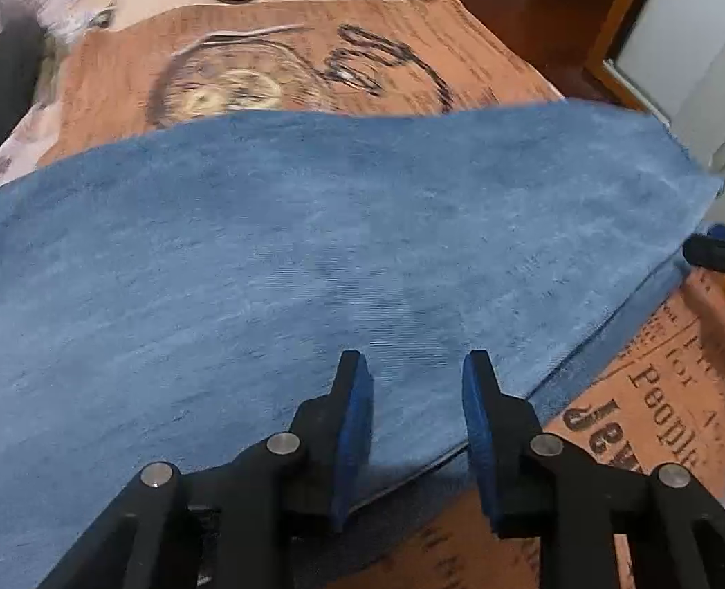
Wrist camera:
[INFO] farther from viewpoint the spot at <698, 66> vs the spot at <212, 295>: the spot at <698, 66>
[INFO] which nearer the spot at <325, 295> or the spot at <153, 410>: the spot at <153, 410>
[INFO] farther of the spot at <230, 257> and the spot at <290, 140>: the spot at <290, 140>
